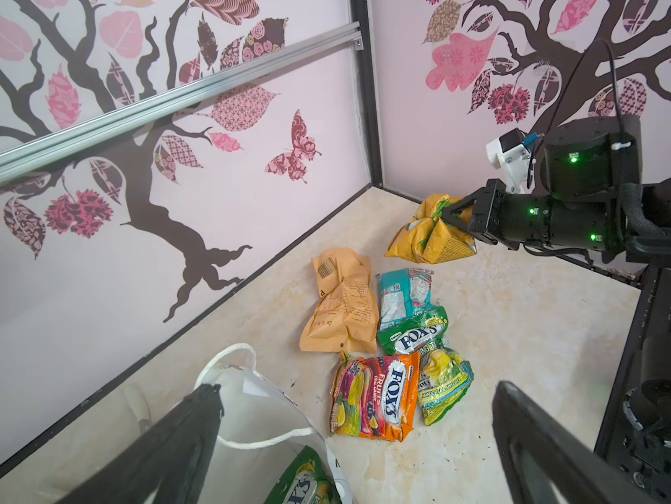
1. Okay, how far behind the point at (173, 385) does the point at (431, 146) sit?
Depth difference is 175mm.
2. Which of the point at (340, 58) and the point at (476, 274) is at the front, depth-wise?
That's the point at (476, 274).
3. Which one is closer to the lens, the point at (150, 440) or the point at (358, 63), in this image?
It's the point at (150, 440).
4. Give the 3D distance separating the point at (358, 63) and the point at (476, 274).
Close to 624mm.
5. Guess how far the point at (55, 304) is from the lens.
Somewhere near 548mm.
